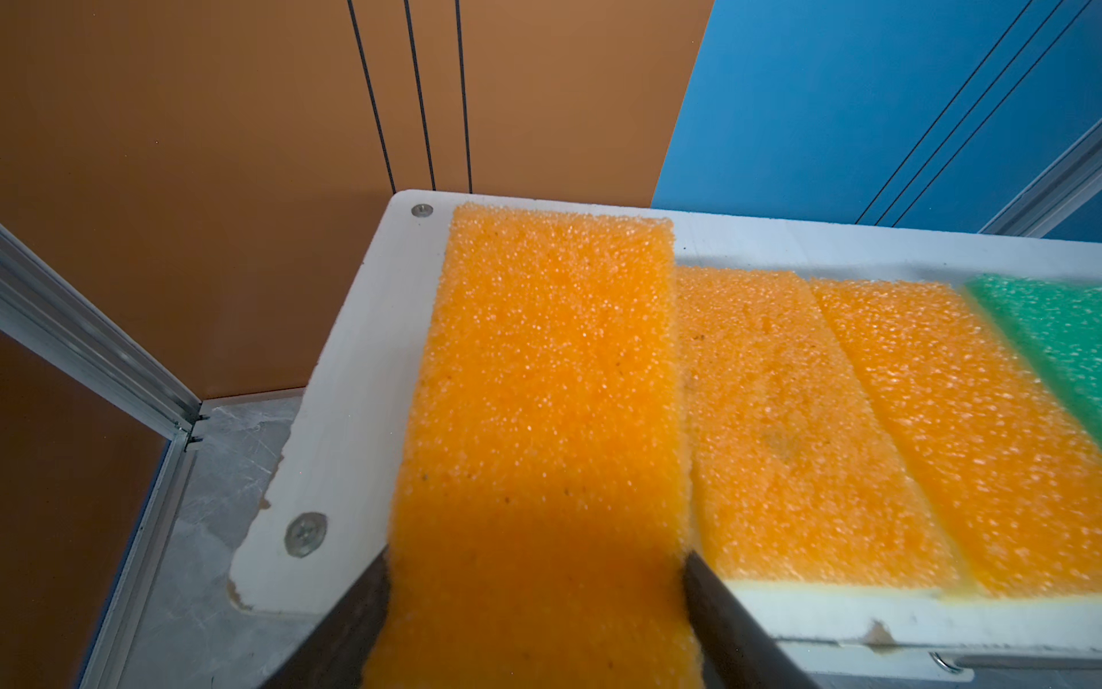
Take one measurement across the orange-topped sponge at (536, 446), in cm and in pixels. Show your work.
True span ~ 6.7 cm
Edge pixels: (404, 446), (687, 446)
Span in the image = 687 - 404 = 283 px
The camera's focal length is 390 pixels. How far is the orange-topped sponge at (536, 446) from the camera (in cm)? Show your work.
Distance = focal length * true span / span in the image = 390 * 6.7 / 283 = 9.2 cm
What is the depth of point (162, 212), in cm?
34.4
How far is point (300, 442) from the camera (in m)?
0.14
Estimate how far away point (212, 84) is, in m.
0.28
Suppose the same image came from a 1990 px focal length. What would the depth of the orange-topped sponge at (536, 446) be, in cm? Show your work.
Distance = focal length * true span / span in the image = 1990 * 6.7 / 283 = 47.1 cm
